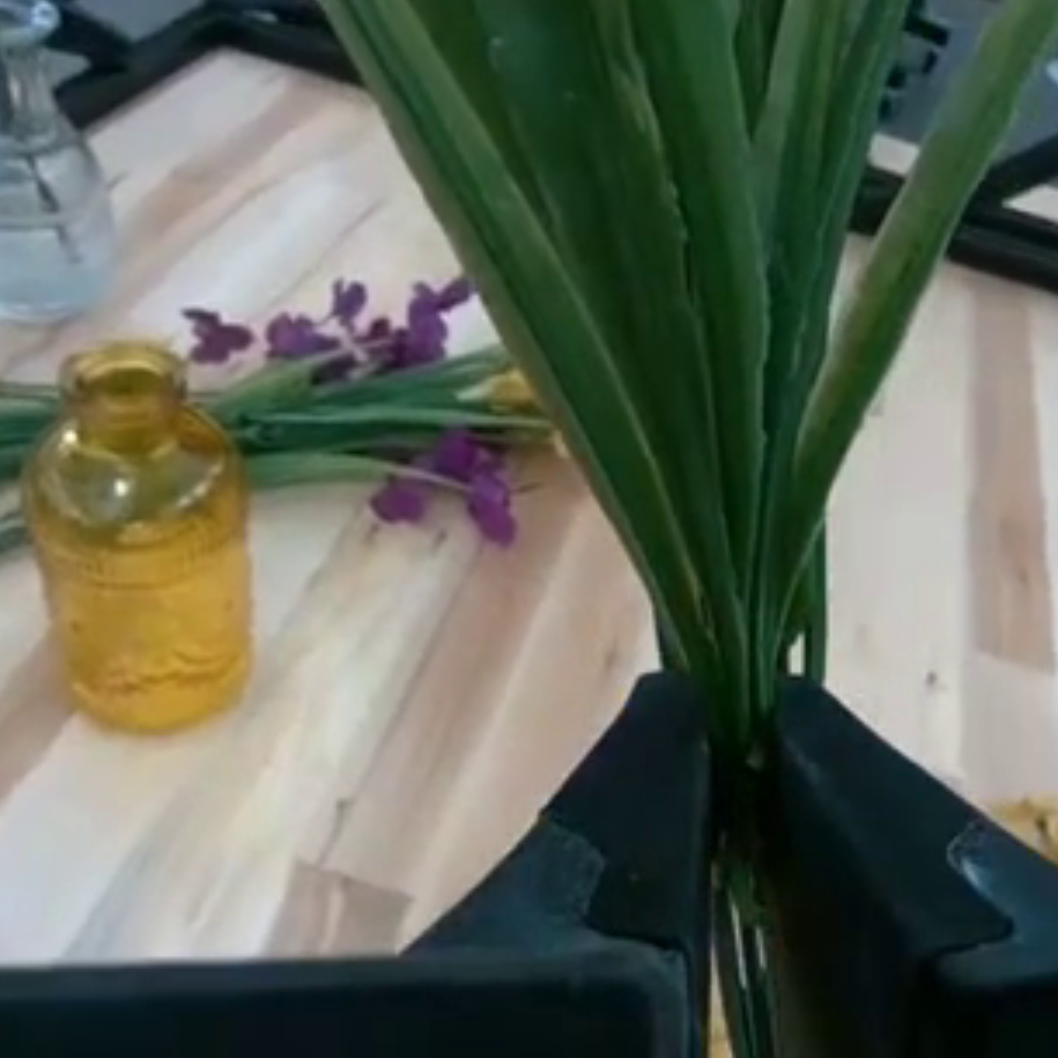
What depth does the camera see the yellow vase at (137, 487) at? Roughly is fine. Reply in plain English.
The z-distance from the camera to the yellow vase at (137, 487) is 0.32 meters.

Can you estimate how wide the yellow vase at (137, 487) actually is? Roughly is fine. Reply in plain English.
The width of the yellow vase at (137, 487) is 0.06 meters.

